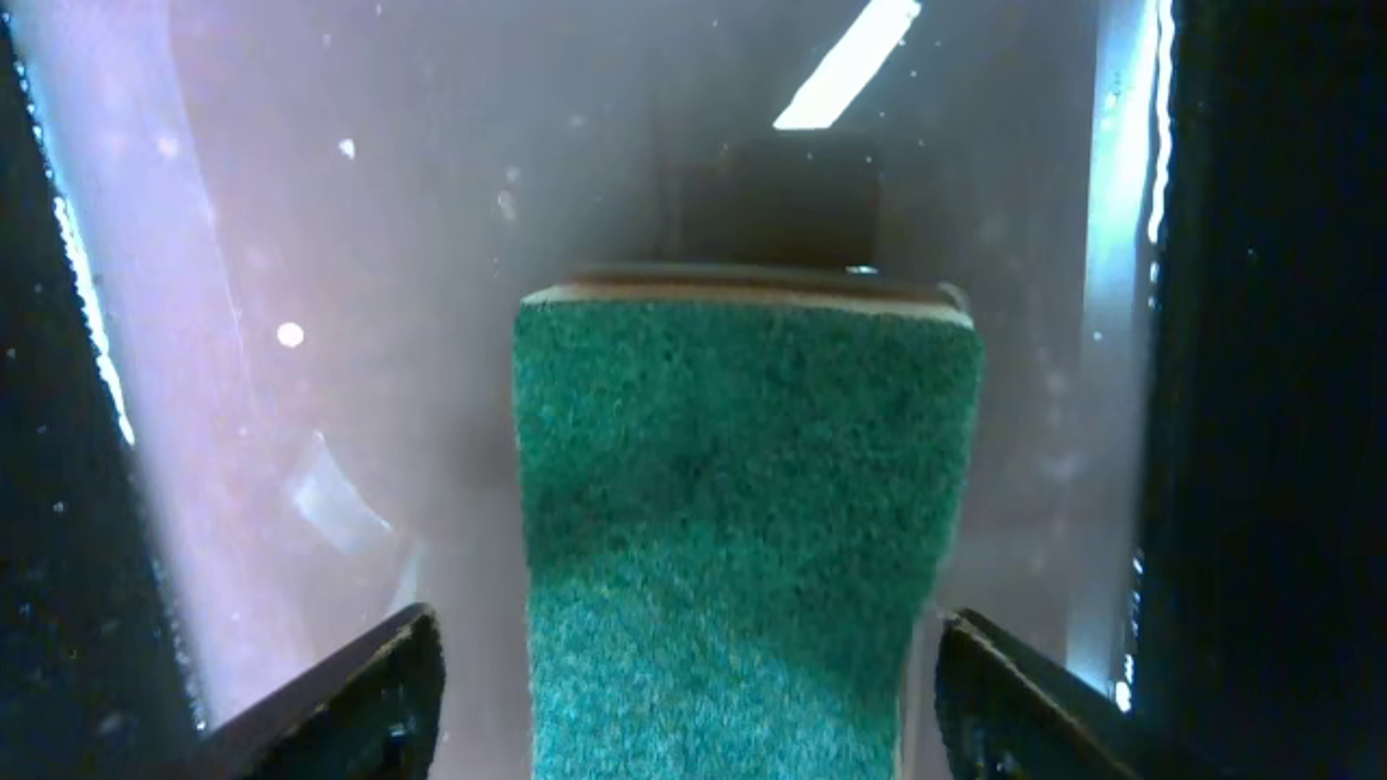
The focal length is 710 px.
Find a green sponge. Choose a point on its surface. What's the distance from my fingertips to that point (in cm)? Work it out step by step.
Where the fingertips would meet: pixel (685, 645), depth: about 9.5 cm
Green sponge: pixel (744, 430), depth: about 8.5 cm
Ahead = object depth - fingertip depth = 8.5 - 9.5 = -1.0 cm
Right of the fingertips: about 0.7 cm
Down from the fingertips: about -3.0 cm
Distance = sqrt(ahead^2 + right^2 + down^2) = sqrt((-1.0)^2 + 0.7^2 + (-3.0)^2) = 3.2 cm
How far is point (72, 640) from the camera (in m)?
0.117
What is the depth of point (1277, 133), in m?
0.083
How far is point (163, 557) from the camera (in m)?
0.130
